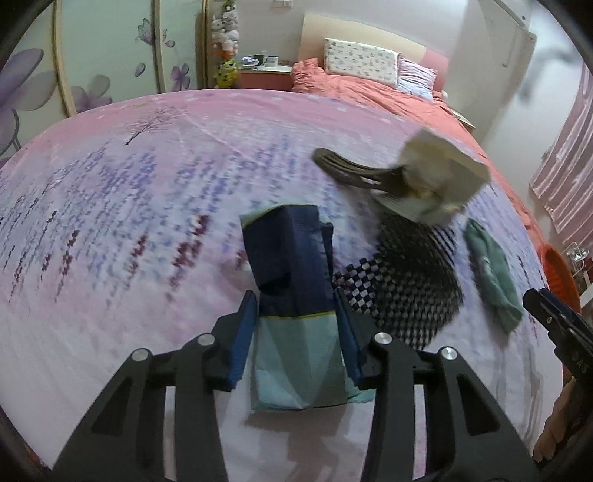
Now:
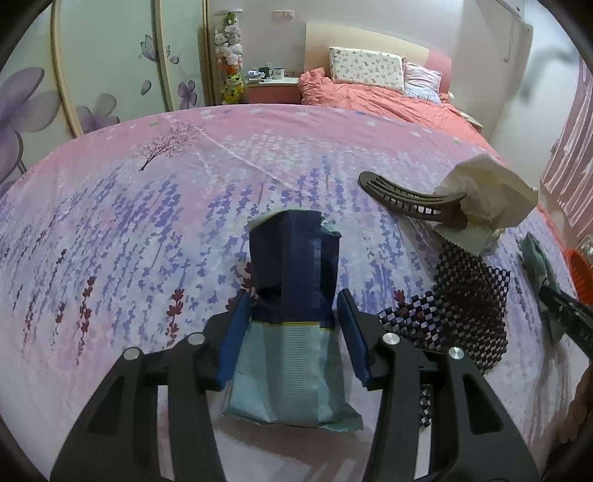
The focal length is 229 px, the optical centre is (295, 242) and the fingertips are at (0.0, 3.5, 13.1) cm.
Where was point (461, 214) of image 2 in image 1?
[402, 185]
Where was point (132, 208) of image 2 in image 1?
[115, 175]
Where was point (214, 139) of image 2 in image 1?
[192, 119]
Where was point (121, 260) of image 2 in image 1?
[102, 216]
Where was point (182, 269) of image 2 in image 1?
[148, 220]
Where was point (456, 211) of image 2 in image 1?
[397, 181]
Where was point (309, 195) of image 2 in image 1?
[264, 165]
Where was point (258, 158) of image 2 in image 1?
[226, 135]
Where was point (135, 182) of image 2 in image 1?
[120, 155]
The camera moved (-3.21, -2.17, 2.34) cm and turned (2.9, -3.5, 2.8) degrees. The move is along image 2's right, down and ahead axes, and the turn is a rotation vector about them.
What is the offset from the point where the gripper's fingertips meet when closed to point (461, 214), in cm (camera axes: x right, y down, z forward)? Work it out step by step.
In image 1: (402, 185)
Lens distortion: too large to triangulate
Estimated depth ≈ 14.0 cm
Right of the camera ≈ 12.7 cm
Down from the camera ≈ -2.1 cm
From the fingertips = (right, down, depth) - fingertips = (12.7, -2.1, 14.0) - (0.0, 3.5, 13.1) = (12.7, -5.6, 0.9) cm
Between the fingers? no
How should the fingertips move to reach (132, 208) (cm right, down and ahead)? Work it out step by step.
In image 1: (115, 175)
Lens distortion: too large to triangulate
Estimated depth ≈ 17.3 cm
Right of the camera ≈ -15.3 cm
Down from the camera ≈ -3.2 cm
From the fingertips = (right, down, depth) - fingertips = (-15.3, -3.2, 17.3) - (0.0, 3.5, 13.1) = (-15.3, -6.7, 4.2) cm
Between the fingers? no
